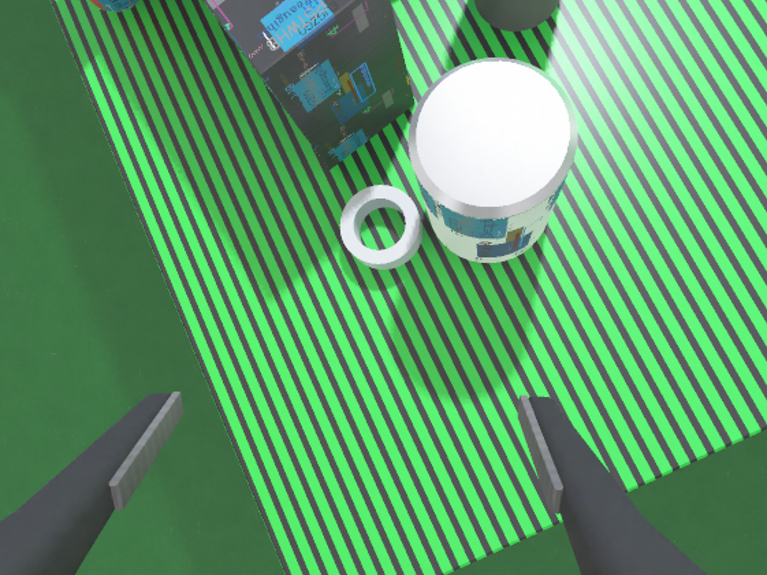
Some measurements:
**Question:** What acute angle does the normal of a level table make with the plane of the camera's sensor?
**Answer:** 77 deg

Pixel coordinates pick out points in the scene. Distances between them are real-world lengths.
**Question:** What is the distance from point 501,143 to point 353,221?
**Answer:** 125 mm

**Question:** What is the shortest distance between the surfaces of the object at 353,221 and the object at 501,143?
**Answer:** 5 mm

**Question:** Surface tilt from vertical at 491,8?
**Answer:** 2 deg

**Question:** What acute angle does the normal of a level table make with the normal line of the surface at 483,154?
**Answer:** 0 deg

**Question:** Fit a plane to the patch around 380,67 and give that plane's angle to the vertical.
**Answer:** 0 deg

